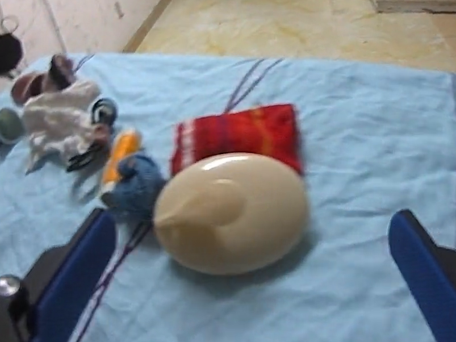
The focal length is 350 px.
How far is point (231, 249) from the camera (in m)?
0.155
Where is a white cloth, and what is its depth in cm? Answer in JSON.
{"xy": [58, 118], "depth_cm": 24.4}
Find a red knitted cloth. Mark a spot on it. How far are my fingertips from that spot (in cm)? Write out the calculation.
Where the fingertips would meet: at (255, 217), depth ≈ 12.9 cm
Red knitted cloth: at (266, 130), depth ≈ 20.9 cm
Ahead = object depth − fingertip depth = 20.9 − 12.9 = 8.0 cm
Right of the fingertips ≈ 0.7 cm
Down from the fingertips ≈ -3.1 cm
Straight-line distance = √(ahead² + right² + down²) = √(8.0² + 0.7² + (-3.1)²) = 8.6 cm
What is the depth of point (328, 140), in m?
0.219
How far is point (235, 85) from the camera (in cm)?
27.8
